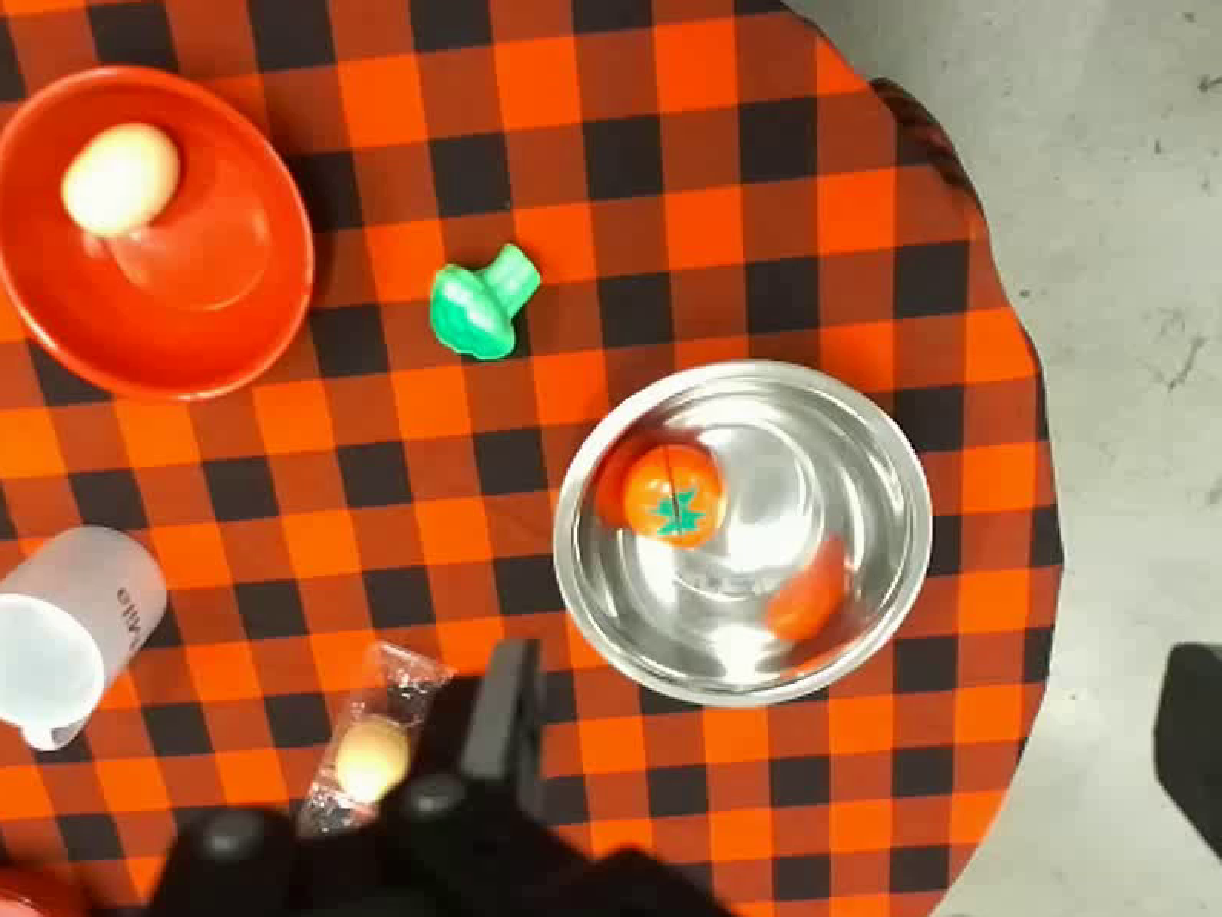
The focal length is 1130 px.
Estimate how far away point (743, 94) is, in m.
0.575
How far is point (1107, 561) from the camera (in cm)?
152.2
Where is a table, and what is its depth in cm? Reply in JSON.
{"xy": [726, 813], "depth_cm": 76.1}
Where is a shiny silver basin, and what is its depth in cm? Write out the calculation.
Pixel: (779, 492)
Edge pixels: (553, 535), (932, 535)
Span in the image = 932 - 553 = 379 px
Real span ≈ 19.9 cm
Distance from the camera = focal length × real span / span in the image = 1130 × 19.9 / 379 = 59.3 cm
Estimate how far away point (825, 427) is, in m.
0.602
